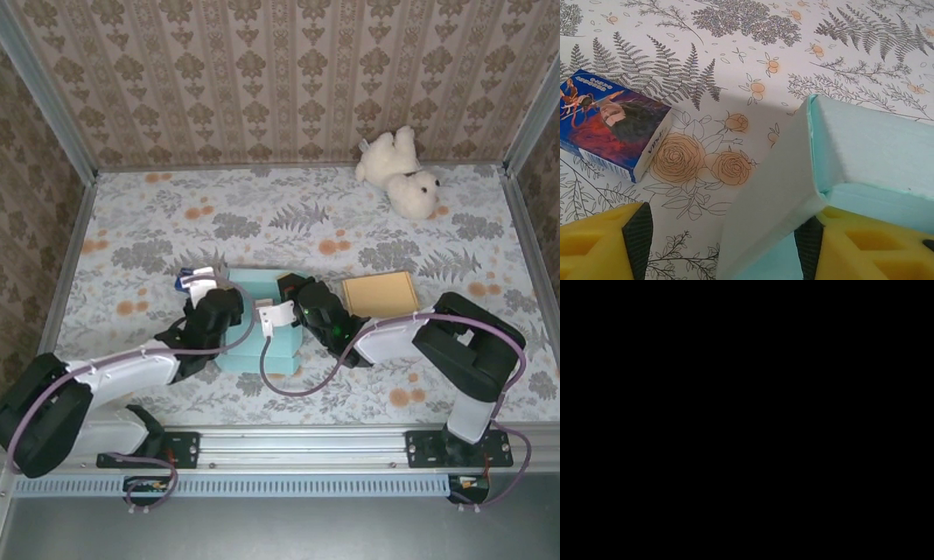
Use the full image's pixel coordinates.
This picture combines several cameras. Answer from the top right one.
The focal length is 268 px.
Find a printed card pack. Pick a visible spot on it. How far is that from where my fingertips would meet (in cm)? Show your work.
Where the fingertips would meet: pixel (722, 214), depth ≈ 9.4 cm
Printed card pack: pixel (602, 124), depth ≈ 16.7 cm
Forward = object depth − fingertip depth = 16.7 − 9.4 = 7.3 cm
Right of the fingertips ≈ -7.4 cm
Down from the fingertips ≈ -3.0 cm
Total distance = √(forward² + right² + down²) = √(7.3² + (-7.4)² + (-3.0)²) = 10.8 cm
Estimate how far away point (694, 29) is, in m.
0.272
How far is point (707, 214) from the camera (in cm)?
17.6
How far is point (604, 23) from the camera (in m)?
0.256
